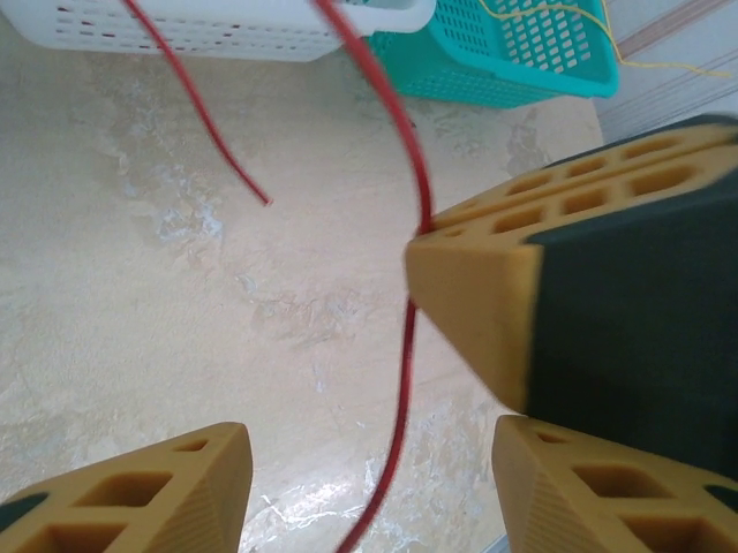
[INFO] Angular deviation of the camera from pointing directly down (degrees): 36
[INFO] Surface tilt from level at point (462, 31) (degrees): 1
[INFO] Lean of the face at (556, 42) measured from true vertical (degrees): 10
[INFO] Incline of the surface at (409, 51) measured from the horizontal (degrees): 68
